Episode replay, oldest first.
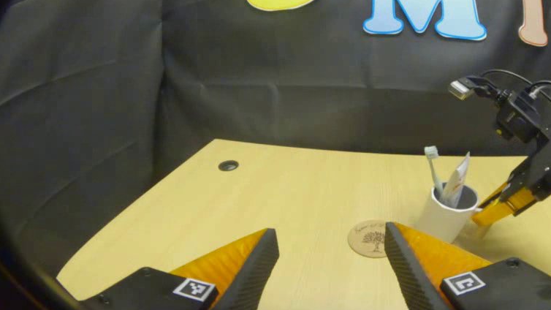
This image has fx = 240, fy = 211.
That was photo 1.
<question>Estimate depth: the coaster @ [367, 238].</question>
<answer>approx. 37.9 cm</answer>
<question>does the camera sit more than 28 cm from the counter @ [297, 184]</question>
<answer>yes</answer>
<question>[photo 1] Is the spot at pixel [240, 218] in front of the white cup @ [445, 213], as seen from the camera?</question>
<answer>no</answer>
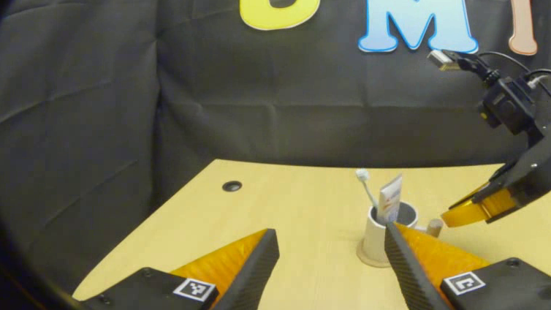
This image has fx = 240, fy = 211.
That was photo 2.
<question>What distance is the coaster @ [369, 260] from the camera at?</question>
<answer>approx. 36.3 cm</answer>
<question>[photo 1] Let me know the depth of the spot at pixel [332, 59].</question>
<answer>approx. 67.8 cm</answer>
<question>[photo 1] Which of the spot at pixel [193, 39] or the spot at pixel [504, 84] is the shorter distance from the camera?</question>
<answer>the spot at pixel [504, 84]</answer>
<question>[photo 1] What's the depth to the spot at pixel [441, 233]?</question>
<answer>approx. 29.8 cm</answer>
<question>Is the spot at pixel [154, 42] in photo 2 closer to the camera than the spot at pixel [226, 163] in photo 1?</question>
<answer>no</answer>
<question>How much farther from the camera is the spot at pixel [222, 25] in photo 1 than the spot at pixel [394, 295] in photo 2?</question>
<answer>46.0 cm</answer>
